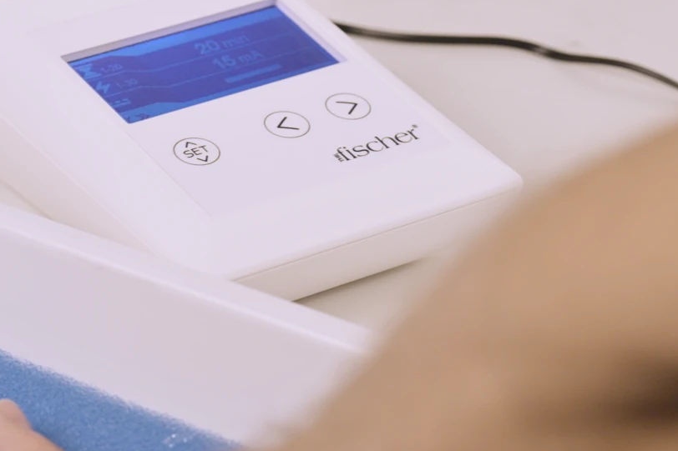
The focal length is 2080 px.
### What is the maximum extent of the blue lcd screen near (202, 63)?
~72 millimetres

